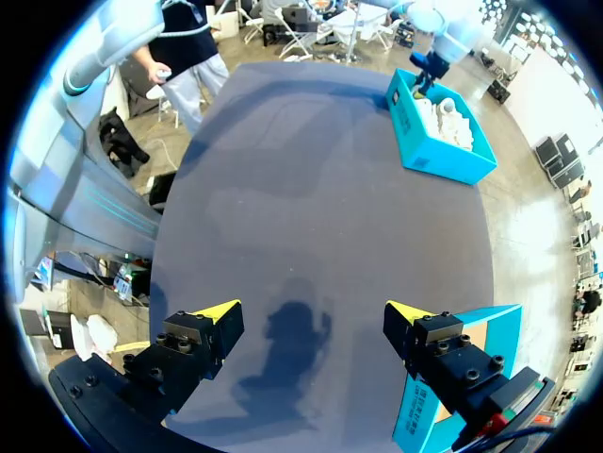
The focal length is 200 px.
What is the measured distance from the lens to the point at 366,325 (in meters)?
0.380

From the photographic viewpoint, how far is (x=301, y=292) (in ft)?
1.286

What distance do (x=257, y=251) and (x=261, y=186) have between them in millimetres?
156

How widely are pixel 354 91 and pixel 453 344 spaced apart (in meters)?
0.793

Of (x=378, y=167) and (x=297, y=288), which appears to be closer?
(x=297, y=288)

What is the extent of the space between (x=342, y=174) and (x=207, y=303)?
1.441 ft

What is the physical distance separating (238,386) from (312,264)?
0.332m

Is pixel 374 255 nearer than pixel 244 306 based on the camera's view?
No

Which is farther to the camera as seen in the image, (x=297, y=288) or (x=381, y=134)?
(x=381, y=134)

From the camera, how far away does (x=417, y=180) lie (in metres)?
0.493

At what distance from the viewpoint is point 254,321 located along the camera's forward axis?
0.367 meters

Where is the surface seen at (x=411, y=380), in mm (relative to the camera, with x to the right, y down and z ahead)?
(220, 339, 319)

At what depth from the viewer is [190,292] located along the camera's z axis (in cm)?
37.0

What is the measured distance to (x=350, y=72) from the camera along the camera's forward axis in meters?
0.648

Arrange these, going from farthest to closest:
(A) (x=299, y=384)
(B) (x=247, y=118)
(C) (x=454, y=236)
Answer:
(B) (x=247, y=118), (C) (x=454, y=236), (A) (x=299, y=384)

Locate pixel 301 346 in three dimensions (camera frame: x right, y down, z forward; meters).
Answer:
(-0.026, 0.235, 0.359)

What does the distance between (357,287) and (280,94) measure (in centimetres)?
64.9

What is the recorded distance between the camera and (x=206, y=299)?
1.212 feet

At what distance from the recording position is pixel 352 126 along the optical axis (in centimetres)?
53.2

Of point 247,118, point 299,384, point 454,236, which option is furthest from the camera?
point 247,118

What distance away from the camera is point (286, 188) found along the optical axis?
0.456 m

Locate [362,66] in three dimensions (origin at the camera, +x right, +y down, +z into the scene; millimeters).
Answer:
(616, -2146, 1856)

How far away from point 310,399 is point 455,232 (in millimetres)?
563
